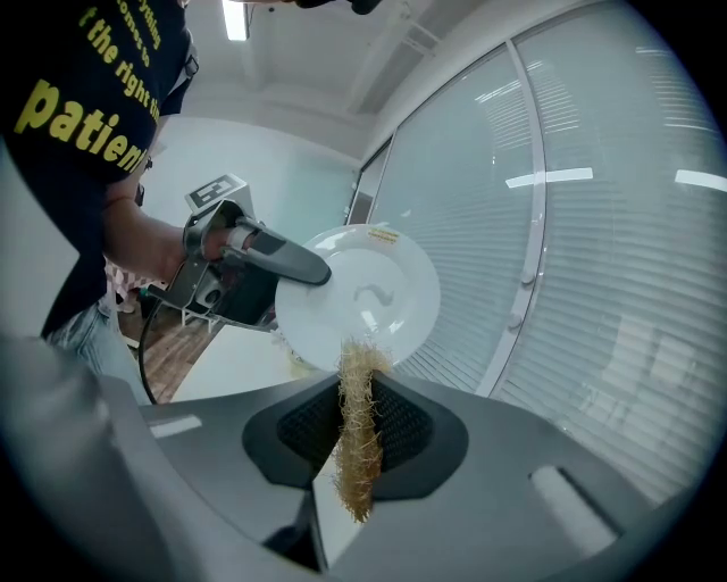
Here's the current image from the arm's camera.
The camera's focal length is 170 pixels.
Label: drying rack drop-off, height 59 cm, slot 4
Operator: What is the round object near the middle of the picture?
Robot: It is a white plate.
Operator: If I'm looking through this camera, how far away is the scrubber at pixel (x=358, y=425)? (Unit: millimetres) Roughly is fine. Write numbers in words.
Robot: ninety-one millimetres
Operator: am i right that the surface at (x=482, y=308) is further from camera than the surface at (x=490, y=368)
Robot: yes
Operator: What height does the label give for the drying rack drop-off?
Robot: The label gives a height of 59 cm.
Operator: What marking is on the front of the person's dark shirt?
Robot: Yellow lettering
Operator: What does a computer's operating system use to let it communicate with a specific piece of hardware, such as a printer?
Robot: A device driver
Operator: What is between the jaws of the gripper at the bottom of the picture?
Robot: A bristly, tan, fibrous scrubber is between the jaws.
